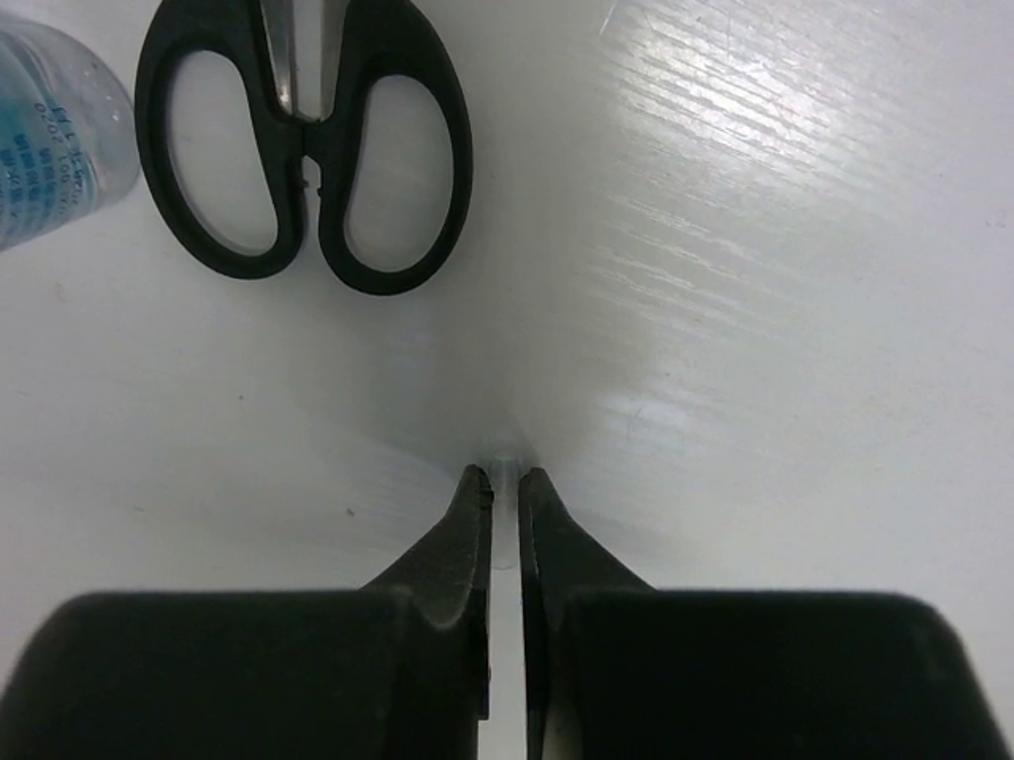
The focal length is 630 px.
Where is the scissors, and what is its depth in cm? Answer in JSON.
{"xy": [374, 38], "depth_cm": 9.9}
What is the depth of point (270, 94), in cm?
10.4
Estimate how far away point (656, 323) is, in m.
0.126
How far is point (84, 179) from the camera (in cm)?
9.9
